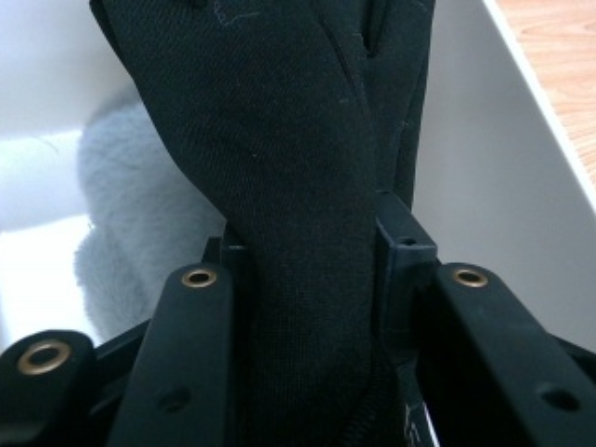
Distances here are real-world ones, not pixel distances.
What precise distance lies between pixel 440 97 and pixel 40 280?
0.212m

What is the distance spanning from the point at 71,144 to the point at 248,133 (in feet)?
0.606

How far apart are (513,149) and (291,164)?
0.328ft

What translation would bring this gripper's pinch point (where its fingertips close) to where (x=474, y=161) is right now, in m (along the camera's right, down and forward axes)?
(0.065, -0.027, 0.054)

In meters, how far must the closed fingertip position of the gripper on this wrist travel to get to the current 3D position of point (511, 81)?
0.089

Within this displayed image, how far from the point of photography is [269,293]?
0.276 ft

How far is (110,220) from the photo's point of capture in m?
0.217

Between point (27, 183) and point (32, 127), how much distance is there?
0.032 m

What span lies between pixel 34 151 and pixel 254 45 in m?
0.193

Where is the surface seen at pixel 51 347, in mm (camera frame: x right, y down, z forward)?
(-38, 19, 61)

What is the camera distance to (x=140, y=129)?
0.227m

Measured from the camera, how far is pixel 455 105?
167mm

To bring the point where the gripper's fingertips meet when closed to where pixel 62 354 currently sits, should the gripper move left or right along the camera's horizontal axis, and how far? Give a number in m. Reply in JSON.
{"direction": "left", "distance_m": 0.041}

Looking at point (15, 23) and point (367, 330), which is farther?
point (15, 23)

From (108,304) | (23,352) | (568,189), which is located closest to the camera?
(23,352)

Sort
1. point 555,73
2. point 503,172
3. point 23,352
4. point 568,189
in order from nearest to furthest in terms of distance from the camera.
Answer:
point 23,352
point 568,189
point 503,172
point 555,73

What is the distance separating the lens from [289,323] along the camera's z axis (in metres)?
0.084

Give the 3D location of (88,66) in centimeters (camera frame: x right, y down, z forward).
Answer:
(-10.4, -7.8, 19.6)

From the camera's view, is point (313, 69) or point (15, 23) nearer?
point (313, 69)

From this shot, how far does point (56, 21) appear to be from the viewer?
170 mm

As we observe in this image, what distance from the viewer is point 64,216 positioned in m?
0.215

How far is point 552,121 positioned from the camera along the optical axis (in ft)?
0.434

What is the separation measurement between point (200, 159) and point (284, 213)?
0.072 ft

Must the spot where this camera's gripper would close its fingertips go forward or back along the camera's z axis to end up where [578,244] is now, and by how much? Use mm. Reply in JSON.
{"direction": "forward", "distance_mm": 21}

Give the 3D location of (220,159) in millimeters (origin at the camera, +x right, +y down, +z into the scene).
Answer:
(-17, -14, 88)

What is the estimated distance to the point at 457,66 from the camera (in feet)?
0.527

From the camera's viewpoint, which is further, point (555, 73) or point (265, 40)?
point (555, 73)
